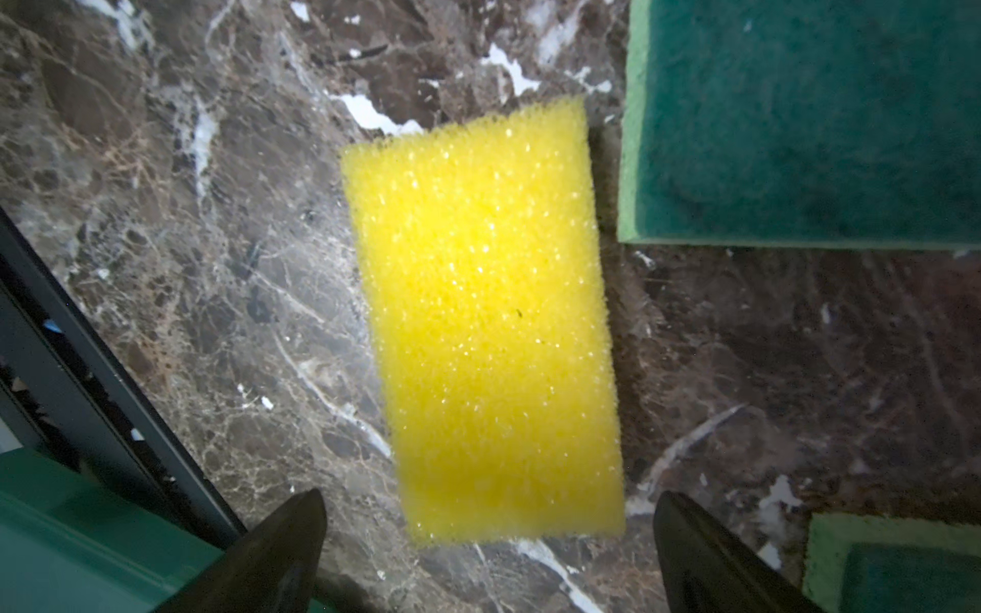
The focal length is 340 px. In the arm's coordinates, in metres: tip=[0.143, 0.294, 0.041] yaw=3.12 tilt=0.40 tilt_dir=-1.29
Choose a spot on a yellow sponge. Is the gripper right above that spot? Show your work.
Yellow sponge: at (484, 323)
Where the gripper would land: (486, 492)
Offset right in the picture ~ 0.000 m
Offset up in the picture ~ 0.048 m
Picture right, in the arm's axes = (cos(yaw), sin(yaw)) = (cos(3.12), sin(3.12)) = (-1.000, 0.022)
Picture up, in the arm's axes = (-sin(yaw), cos(yaw)) = (-0.022, -1.000)
Move = offset right * picture right + offset up * picture up = 0.000 * (-1.000, 0.022) + 0.048 * (-0.022, -1.000) = (-0.001, -0.048) m
Goal = tip + move = (0.143, 0.294) + (-0.001, -0.048) = (0.142, 0.246) m
Distance to move = sqrt((-0.001)**2 + (-0.048)**2) = 0.048 m
Lined up (within 0.02 m)? 0.048 >= 0.02, so no
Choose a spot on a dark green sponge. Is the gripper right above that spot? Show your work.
Dark green sponge: at (795, 116)
Where the gripper would land: (486, 492)
Offset right in the picture ~ 0.077 m
Offset up in the picture ~ 0.098 m
Picture right, in the arm's axes = (cos(yaw), sin(yaw)) = (cos(3.12), sin(3.12)) = (-1.000, 0.022)
Picture up, in the arm's axes = (-sin(yaw), cos(yaw)) = (-0.022, -1.000)
Move = offset right * picture right + offset up * picture up = 0.077 * (-1.000, 0.022) + 0.098 * (-0.022, -1.000) = (-0.079, -0.096) m
Goal = tip + move = (0.143, 0.294) + (-0.079, -0.096) = (0.064, 0.198) m
Distance to move = sqrt((-0.079)**2 + (-0.096)**2) = 0.124 m
Lined up (within 0.02 m)? 0.124 >= 0.02, so no
